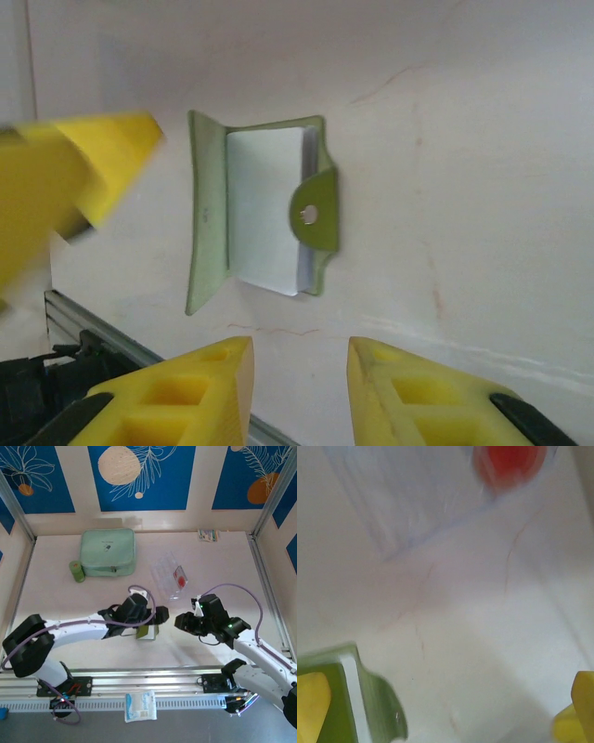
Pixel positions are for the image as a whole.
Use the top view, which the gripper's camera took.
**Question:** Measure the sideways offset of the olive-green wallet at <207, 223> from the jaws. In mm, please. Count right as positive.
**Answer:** -57

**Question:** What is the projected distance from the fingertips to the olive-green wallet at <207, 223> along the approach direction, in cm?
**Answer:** 13.2

